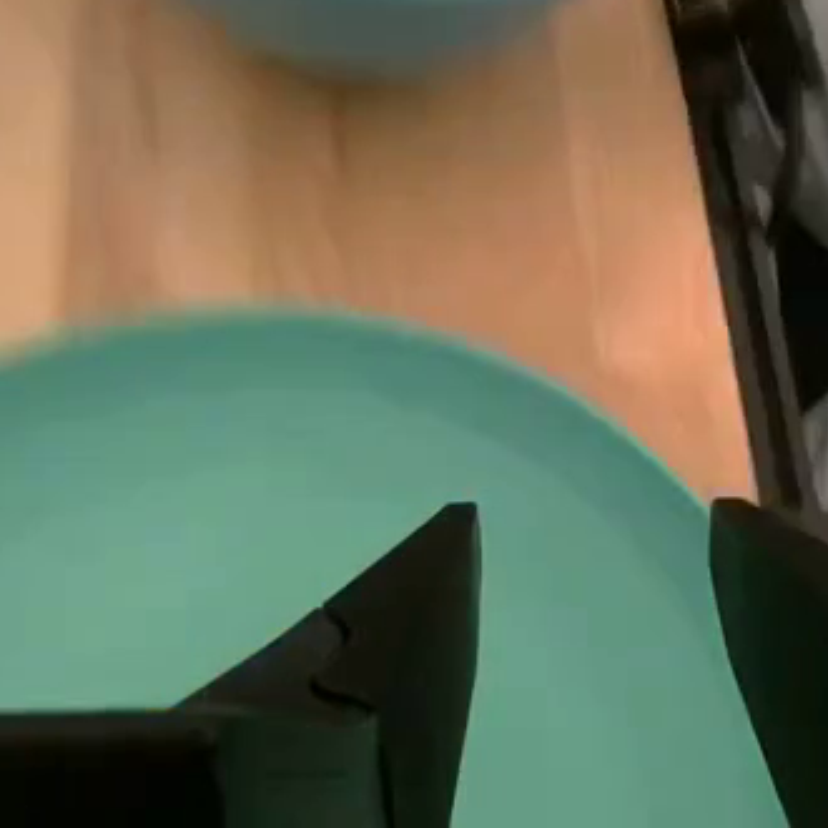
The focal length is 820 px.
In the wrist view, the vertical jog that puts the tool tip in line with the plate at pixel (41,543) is 1.4 in down.
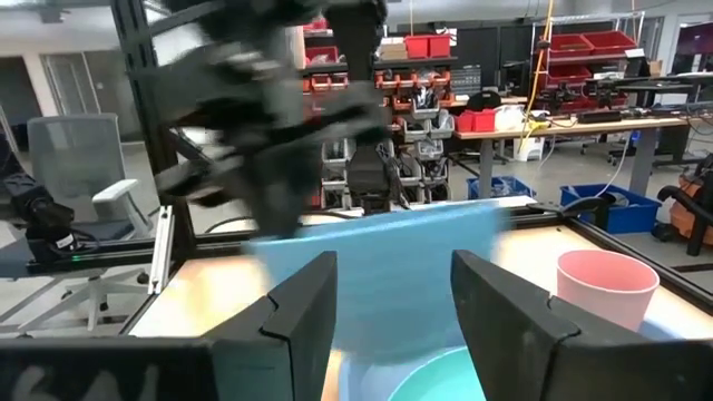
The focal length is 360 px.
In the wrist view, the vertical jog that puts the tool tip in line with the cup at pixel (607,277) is 5.3 in down.
